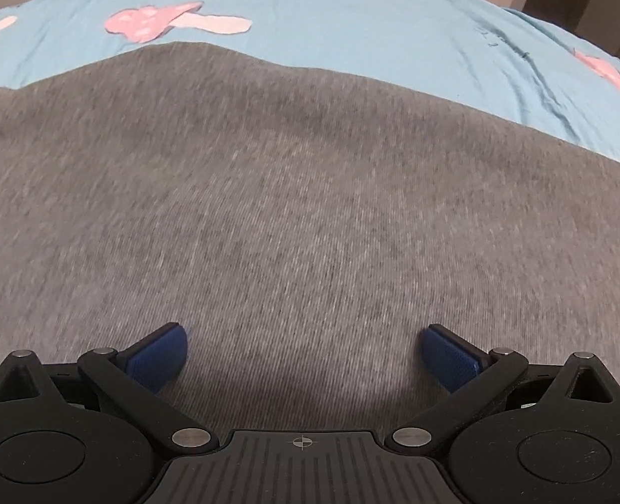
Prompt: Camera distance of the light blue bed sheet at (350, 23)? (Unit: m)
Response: 0.311 m

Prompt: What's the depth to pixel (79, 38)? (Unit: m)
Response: 0.270 m

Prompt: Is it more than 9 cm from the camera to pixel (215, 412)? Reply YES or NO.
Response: YES

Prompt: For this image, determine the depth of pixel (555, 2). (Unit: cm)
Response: 170.0 cm

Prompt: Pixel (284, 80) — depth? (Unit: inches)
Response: 8.9 in

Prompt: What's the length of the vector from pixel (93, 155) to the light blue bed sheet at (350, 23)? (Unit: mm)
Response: 263 mm

